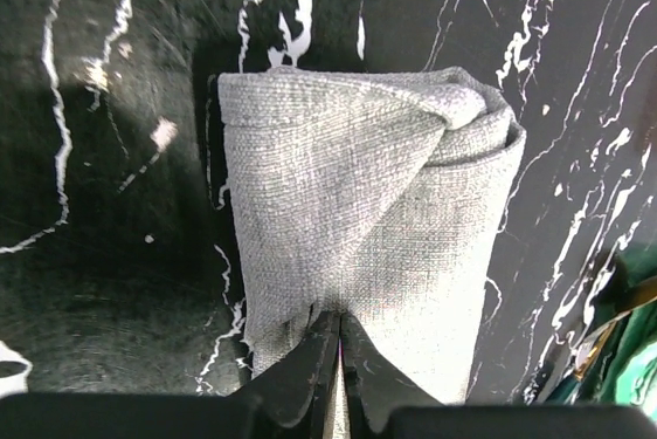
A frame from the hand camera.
gripper axis vs the cloth located at <368, 182>: inside 0.92 inches? Reply YES or NO.
Answer:
NO.
